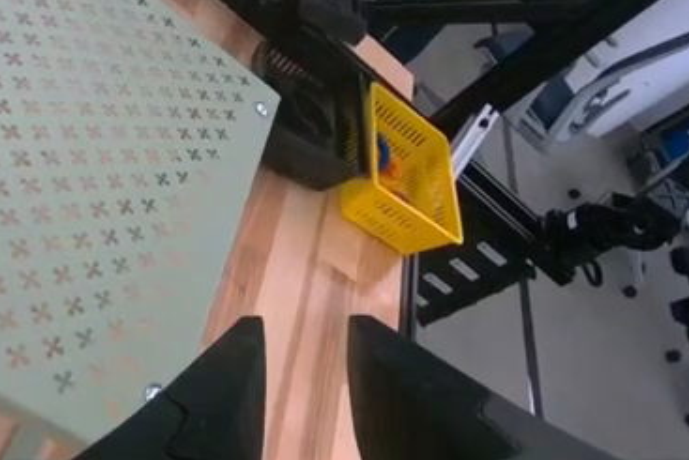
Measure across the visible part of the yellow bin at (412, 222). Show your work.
Real span: about 17.7 cm
Edge pixels: (380, 86), (407, 254)
Apparent span = sqrt((407 - 380)^2 + (254 - 86)^2) = 170 px
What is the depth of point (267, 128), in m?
0.313
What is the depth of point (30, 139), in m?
0.219
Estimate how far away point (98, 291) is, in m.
0.206
